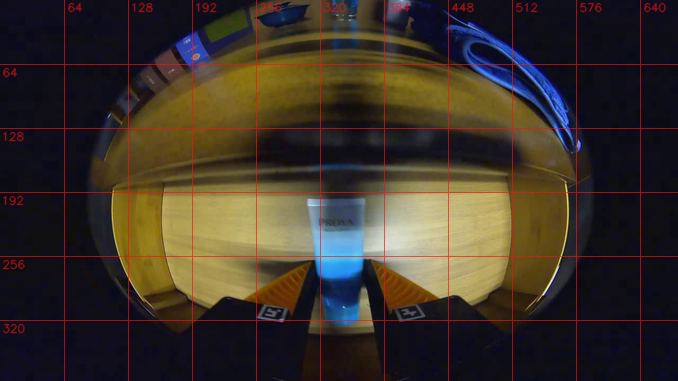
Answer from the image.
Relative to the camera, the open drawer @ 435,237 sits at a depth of 14 cm.
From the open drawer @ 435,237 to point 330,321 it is 14 cm.
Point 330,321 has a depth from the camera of 13 cm.
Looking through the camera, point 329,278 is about 12 cm away.
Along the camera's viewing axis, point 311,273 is 12 cm out.
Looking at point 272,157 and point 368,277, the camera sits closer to point 368,277.
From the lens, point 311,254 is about 14 cm away.
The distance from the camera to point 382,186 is 15 cm.
